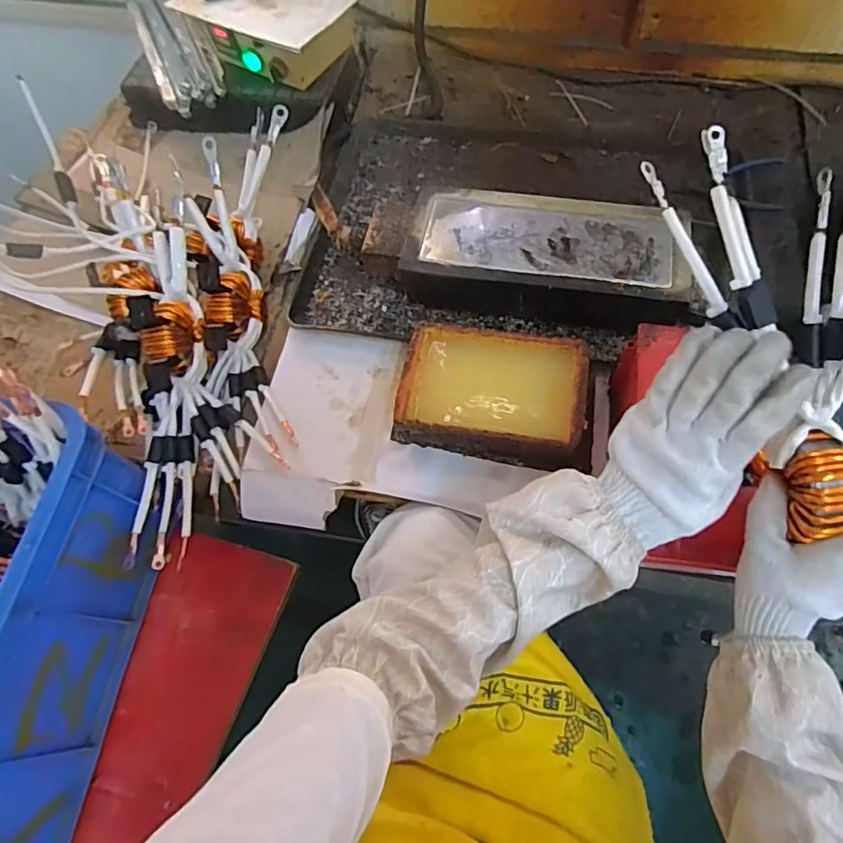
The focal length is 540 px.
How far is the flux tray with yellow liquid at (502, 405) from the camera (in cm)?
60.8
